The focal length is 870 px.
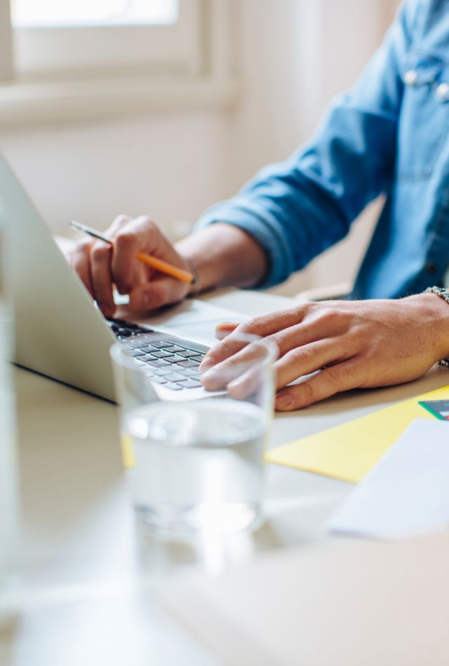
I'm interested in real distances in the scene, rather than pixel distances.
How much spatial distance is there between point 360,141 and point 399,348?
2.26ft

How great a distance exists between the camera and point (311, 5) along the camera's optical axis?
75.5 inches

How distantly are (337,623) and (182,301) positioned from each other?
537 millimetres

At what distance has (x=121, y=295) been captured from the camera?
3.28ft

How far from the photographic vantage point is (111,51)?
1.85 metres

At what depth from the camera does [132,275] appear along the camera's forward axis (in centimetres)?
98

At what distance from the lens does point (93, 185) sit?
183 centimetres

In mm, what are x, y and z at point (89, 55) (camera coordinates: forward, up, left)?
(1818, 578, 281)

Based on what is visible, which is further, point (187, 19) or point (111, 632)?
point (187, 19)

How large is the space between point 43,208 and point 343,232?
68cm

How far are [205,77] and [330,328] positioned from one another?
1403 mm

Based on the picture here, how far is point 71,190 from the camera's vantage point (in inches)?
70.6

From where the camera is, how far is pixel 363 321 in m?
0.74

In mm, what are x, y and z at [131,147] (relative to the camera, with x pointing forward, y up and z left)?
(1880, 399, 200)

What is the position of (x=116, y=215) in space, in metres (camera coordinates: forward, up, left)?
(1.90, 0.26, 0.24)

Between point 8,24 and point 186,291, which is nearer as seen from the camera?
point 186,291

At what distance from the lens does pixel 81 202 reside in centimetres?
181

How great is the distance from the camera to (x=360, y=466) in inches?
22.0

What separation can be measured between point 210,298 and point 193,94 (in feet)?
3.22

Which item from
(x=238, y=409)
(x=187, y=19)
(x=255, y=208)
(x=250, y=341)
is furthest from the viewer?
(x=187, y=19)

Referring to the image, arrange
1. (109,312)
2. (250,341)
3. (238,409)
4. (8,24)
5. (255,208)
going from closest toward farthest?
1. (238,409)
2. (250,341)
3. (109,312)
4. (255,208)
5. (8,24)

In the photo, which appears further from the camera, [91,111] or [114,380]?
[91,111]

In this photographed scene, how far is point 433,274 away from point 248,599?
76 centimetres
